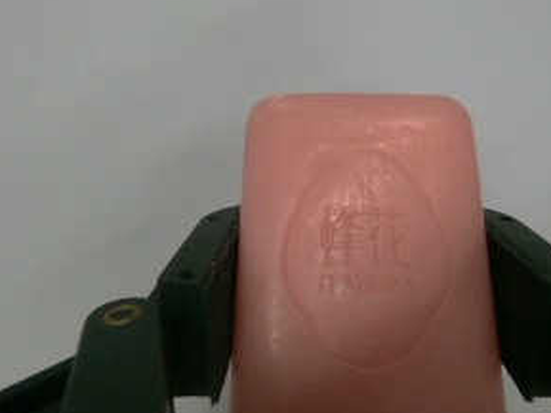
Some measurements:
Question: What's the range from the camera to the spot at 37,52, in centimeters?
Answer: Close to 17.3 centimeters.

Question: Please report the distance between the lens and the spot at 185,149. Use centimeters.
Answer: Depth: 15.4 centimeters.

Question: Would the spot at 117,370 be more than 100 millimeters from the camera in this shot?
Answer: no

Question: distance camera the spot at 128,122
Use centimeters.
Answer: Roughly 15.9 centimeters.

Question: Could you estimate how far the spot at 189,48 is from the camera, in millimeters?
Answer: 168 millimeters from the camera.

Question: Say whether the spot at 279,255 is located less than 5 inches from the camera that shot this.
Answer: yes

